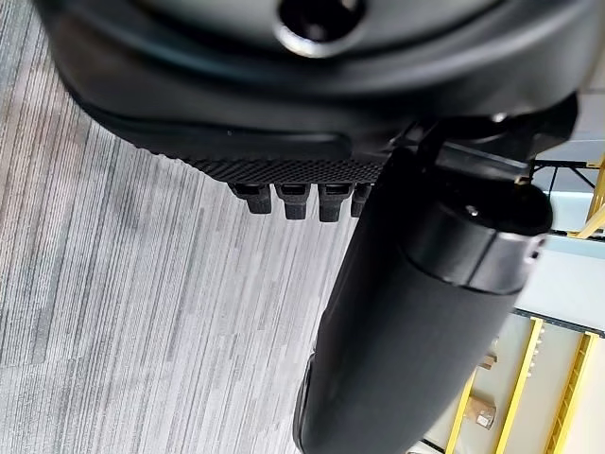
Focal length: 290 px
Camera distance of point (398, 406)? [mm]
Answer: ~70 mm.
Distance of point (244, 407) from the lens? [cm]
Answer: ~107.2 cm.
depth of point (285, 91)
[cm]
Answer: ~5.0 cm.
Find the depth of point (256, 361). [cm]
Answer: ~106.5 cm.
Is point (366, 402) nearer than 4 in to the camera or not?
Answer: Yes.
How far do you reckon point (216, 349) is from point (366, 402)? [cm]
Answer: ~92.0 cm.
